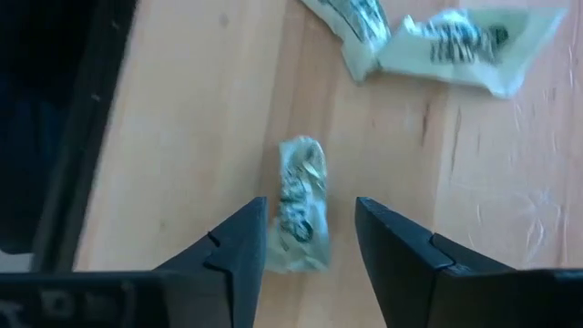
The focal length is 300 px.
State the lateral offset of the wrapper near column 298, row 240 with respect to the gripper tips.
0.008 meters left

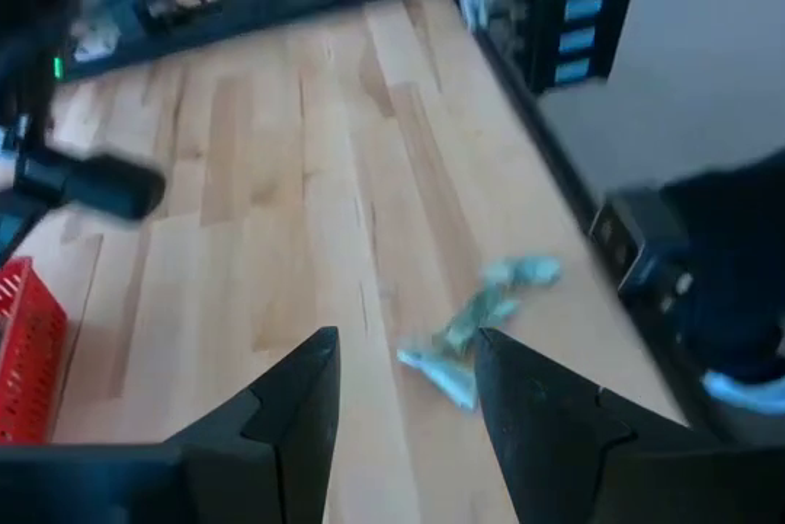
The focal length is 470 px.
State the lateral offset of the red basket near column 15, row 422 with respect to the gripper tips.
A. 0.213 meters left
B. 0.213 meters right
A. 0.213 meters left

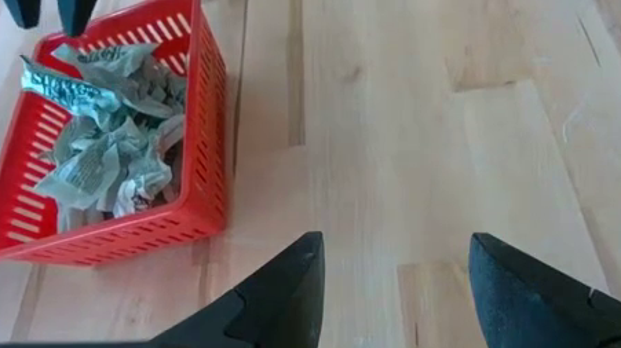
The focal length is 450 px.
State the lateral offset of the red basket near column 88, row 244 with respect to the gripper tips.
A. 0.137 meters left
B. 0.137 meters right
A. 0.137 meters left

